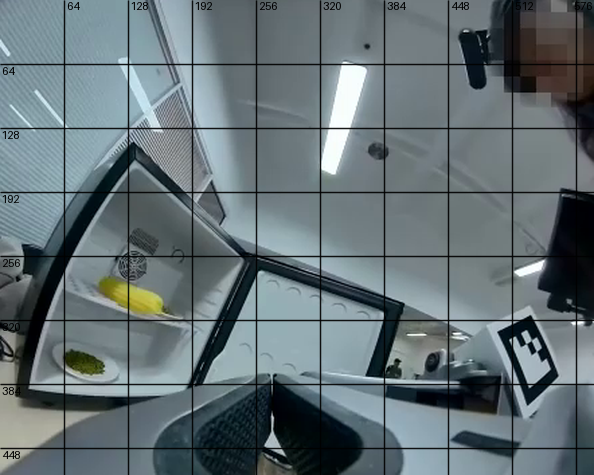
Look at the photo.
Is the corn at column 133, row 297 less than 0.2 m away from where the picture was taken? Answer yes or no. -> No
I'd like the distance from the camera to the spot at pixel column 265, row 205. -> About 3.364 m
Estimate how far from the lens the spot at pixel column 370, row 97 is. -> About 1.792 m
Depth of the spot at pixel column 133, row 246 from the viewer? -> About 0.441 m
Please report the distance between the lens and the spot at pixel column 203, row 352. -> About 0.433 m
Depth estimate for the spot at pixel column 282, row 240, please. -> About 3.052 m
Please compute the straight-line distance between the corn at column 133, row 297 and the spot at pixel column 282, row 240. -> About 2.745 m
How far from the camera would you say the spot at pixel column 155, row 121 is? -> About 1.245 m
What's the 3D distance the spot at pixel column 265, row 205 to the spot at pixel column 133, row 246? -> About 2.973 m
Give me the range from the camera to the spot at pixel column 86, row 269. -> About 0.328 m
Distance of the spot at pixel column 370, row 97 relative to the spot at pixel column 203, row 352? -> About 2.345 m
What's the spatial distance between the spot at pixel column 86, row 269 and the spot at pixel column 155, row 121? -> About 1.446 m
